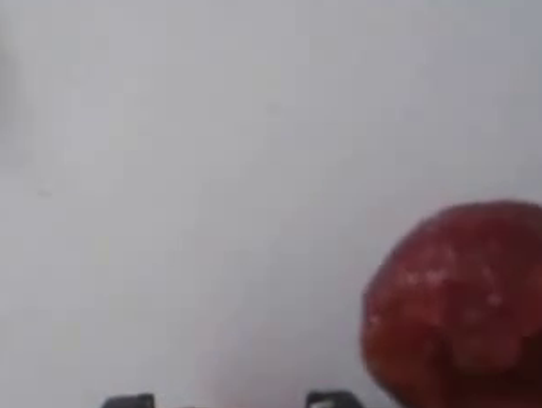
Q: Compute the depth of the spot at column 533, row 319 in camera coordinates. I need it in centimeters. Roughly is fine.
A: 9 cm.
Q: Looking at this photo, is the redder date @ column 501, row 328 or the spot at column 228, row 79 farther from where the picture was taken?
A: The spot at column 228, row 79.
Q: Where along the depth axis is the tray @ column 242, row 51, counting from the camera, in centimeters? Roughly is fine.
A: 11 cm.
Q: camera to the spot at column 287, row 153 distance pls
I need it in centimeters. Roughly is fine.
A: 11 cm.
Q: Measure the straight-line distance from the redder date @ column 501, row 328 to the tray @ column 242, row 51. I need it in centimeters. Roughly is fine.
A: 5 cm.
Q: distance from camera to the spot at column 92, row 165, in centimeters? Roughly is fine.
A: 13 cm.
